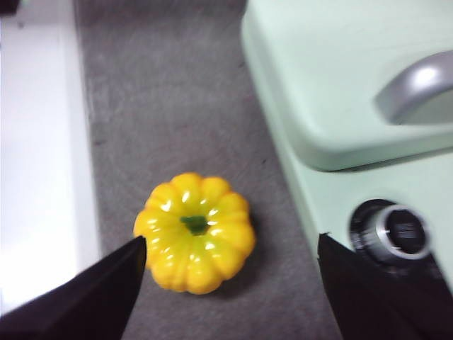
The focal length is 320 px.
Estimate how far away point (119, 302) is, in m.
0.099
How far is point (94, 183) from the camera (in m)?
0.260
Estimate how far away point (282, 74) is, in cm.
21.1
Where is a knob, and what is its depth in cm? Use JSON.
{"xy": [395, 237], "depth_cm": 18.1}
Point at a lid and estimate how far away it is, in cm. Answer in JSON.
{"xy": [335, 58], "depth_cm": 21.4}
